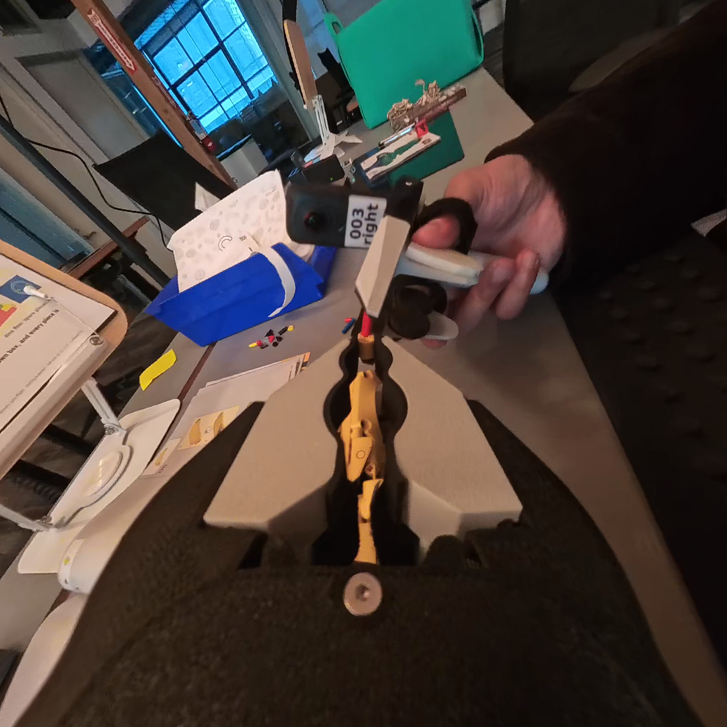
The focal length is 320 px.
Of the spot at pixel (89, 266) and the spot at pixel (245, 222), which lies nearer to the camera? The spot at pixel (245, 222)
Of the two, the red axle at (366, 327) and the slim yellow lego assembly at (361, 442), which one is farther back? The slim yellow lego assembly
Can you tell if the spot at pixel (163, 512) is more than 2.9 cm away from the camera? Yes
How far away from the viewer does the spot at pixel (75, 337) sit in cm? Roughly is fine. About 38 cm
